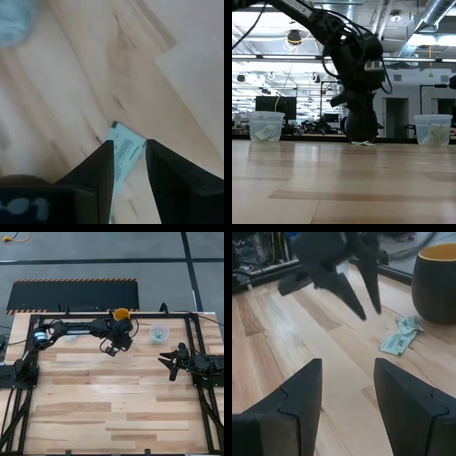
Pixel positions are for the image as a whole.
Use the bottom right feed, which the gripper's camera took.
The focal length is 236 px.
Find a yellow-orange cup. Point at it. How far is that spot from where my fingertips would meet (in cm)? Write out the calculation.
Where the fingertips would meet: at (349, 366), depth: about 10.9 cm
Yellow-orange cup: at (449, 278), depth: about 31.1 cm
Ahead = object depth - fingertip depth = 31.1 - 10.9 = 20.2 cm
Right of the fingertips: about 15.4 cm
Down from the fingertips: about -8.3 cm
Total distance = sqrt(ahead^2 + right^2 + down^2) = sqrt(20.2^2 + 15.4^2 + (-8.3)^2) = 26.7 cm
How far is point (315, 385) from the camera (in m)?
0.080
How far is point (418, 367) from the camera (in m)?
0.300
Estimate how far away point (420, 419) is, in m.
0.065
